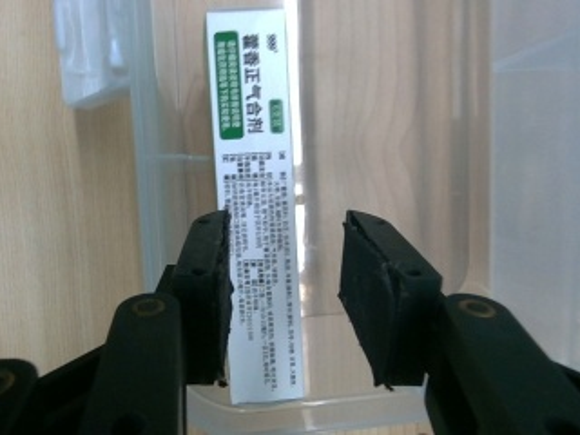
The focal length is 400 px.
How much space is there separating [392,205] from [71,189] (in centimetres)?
18.9

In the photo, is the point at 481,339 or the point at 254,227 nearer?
the point at 481,339

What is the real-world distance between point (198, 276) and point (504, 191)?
246mm

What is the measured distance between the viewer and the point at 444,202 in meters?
0.26

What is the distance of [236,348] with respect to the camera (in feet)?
0.46

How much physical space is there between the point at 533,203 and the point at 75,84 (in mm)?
274

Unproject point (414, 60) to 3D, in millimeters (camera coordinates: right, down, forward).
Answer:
(74, -95, 244)

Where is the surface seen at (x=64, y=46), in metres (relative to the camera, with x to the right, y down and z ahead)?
(-0.094, -0.072, 0.155)

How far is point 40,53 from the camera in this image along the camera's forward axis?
20.2 cm

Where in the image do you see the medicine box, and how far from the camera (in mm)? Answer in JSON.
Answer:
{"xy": [260, 207], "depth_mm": 137}

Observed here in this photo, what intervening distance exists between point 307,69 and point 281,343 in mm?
160

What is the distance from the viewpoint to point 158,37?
214mm

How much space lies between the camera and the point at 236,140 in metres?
0.14

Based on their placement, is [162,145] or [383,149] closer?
[162,145]

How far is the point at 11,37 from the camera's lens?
19.8 cm

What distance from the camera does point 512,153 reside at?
26.2 centimetres

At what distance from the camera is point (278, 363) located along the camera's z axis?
0.14 metres

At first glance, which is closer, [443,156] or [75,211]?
[75,211]
